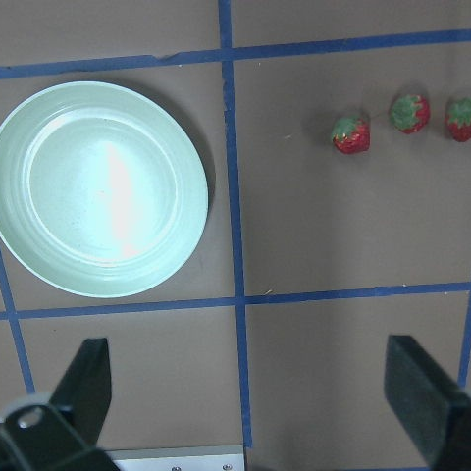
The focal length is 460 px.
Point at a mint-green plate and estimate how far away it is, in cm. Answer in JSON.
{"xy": [98, 191], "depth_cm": 42.5}
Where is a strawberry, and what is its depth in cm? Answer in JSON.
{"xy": [466, 117], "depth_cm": 38.0}
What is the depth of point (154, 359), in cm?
49.7
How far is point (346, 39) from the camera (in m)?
0.384
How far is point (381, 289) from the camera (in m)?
0.465
